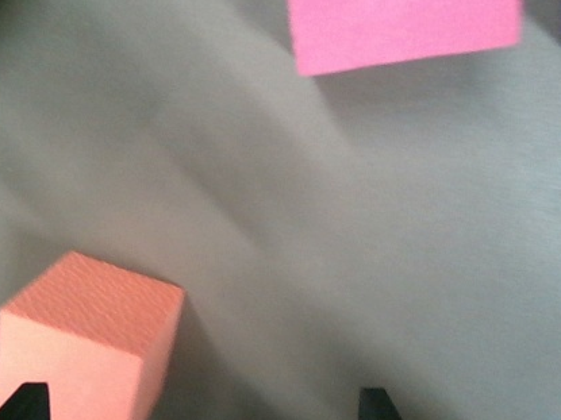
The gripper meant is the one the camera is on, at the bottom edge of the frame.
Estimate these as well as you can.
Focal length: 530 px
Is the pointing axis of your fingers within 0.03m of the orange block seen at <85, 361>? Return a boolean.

false

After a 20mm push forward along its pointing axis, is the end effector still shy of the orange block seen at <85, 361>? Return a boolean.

true

